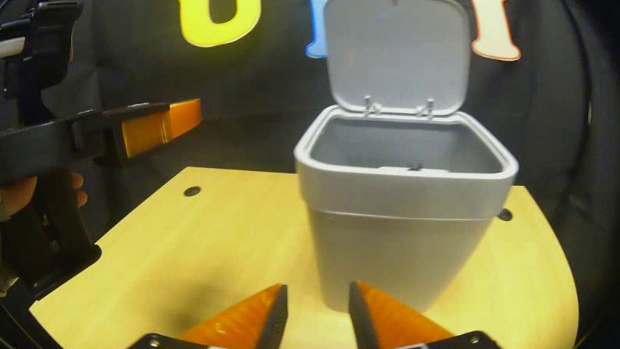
Of point (128, 282) and point (472, 218), the camera is farther from point (128, 282).
Checking point (243, 84) against point (448, 278), the one with less depth is point (448, 278).
The segment joining point (128, 282) and point (243, 84) has a length of 62.2 centimeters.
From the lens, point (466, 81) is about 27.5 centimeters away.
As for point (534, 171) and point (346, 4), the farther away is point (534, 171).
From point (346, 4) to point (466, 81) it is 19.7 centimeters.
